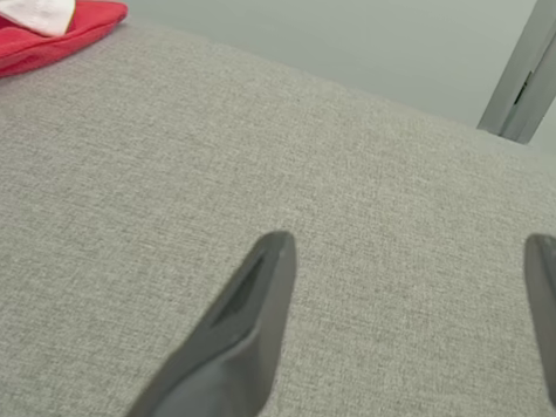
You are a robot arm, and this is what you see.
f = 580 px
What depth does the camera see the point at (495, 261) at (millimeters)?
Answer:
273 millimeters
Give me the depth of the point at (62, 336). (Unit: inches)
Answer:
8.0 inches
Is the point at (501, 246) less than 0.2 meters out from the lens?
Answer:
No
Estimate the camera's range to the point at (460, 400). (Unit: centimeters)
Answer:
20.7 centimeters
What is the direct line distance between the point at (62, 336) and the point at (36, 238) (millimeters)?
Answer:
48 millimeters
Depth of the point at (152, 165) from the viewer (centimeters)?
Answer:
28.1 centimeters
